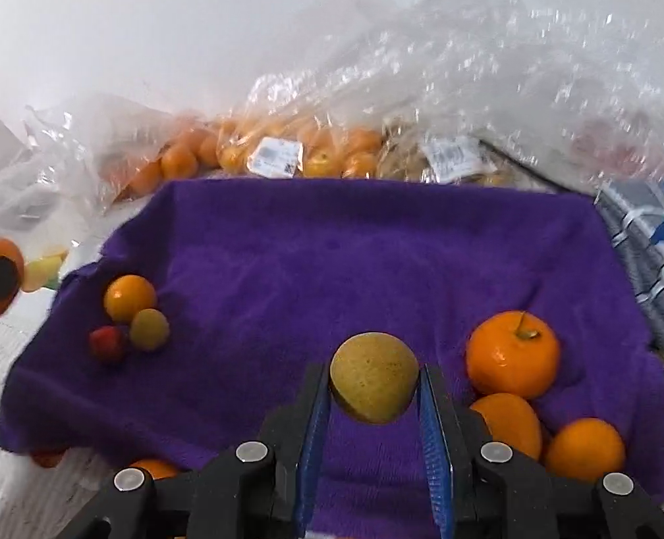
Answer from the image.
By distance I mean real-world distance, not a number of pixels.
**How far is pixel (178, 264) to pixel (406, 133)?**
roughly 21.3 centimetres

**How far away from the viewer does pixel (533, 497) sit?**
Pixel (533, 497) sits about 5.7 centimetres away.

**dist pixel (533, 497) to pixel (506, 20)?**
About 38.1 centimetres.

**Camera-to-pixel (408, 110) range?**
That's 34.0 centimetres.

**Measure pixel (408, 110) to pixel (188, 466), straight line.**
Around 32.2 centimetres.

**What's the z-distance of pixel (506, 20) from the camera?**
Around 29.6 centimetres.

**between pixel (406, 133) and pixel (188, 466) which is further from camera**
My answer is pixel (406, 133).

**Pixel (479, 29) — depth?**
The camera is 30.7 centimetres from pixel (479, 29).

